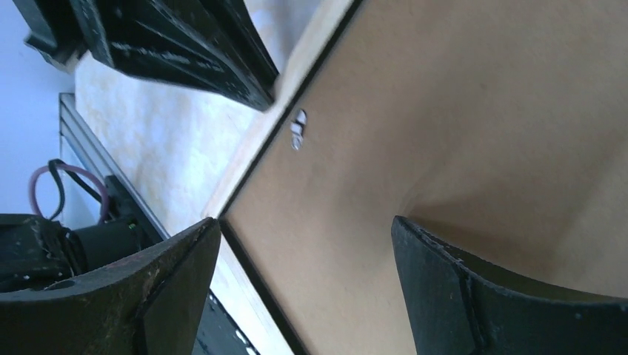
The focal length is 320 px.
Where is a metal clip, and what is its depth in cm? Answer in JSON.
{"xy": [297, 125], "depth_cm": 18.4}
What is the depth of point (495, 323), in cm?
6.7
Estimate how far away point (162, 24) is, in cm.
13.7
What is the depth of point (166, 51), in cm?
14.9
